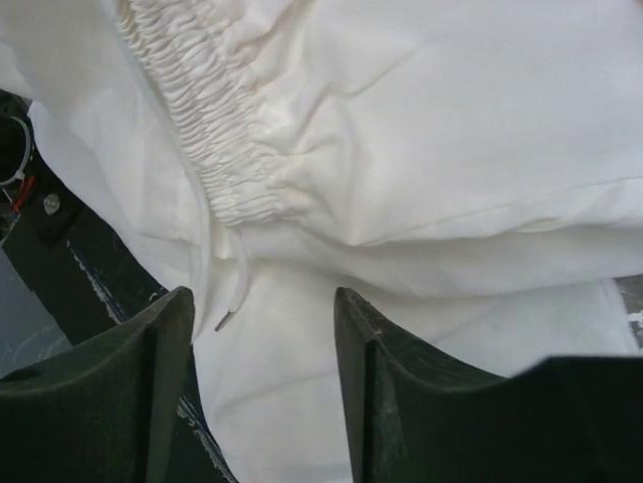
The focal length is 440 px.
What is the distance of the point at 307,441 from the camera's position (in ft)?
0.839

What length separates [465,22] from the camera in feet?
0.577

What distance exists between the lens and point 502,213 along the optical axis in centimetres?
15.5

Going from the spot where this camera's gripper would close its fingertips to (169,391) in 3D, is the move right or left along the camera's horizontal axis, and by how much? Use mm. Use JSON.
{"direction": "left", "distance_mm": 21}

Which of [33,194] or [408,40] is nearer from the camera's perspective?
[408,40]

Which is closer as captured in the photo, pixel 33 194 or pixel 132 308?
pixel 132 308

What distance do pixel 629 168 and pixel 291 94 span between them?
12.5 centimetres

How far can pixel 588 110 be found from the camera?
154 mm

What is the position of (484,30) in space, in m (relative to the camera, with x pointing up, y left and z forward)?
(0.081, -0.063, 0.173)

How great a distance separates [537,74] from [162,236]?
191 millimetres

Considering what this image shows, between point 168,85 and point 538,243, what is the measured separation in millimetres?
165

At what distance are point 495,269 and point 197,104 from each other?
0.146 m

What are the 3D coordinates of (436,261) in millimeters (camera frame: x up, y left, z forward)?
(-9, -51, 199)

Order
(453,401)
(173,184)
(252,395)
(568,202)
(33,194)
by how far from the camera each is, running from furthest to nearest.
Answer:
1. (33,194)
2. (252,395)
3. (173,184)
4. (568,202)
5. (453,401)

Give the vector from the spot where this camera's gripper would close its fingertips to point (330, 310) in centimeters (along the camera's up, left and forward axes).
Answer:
(-2.0, -2.5, 10.0)

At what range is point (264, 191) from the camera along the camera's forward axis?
0.195 m

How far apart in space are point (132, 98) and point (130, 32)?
55 mm

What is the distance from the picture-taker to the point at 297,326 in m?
0.251

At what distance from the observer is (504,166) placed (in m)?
0.159

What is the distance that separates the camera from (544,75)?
162 millimetres

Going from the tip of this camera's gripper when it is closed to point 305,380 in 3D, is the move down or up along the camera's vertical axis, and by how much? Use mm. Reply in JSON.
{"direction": "down", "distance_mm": 60}

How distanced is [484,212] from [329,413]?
6.15 inches

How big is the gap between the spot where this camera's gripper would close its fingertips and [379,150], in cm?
7.8

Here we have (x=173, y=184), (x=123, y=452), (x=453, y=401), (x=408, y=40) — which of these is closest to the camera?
(x=453, y=401)

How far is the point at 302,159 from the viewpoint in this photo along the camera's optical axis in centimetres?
18.8

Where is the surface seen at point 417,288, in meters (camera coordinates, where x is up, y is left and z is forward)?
(-0.022, -0.044, 0.207)

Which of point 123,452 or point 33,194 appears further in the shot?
point 33,194
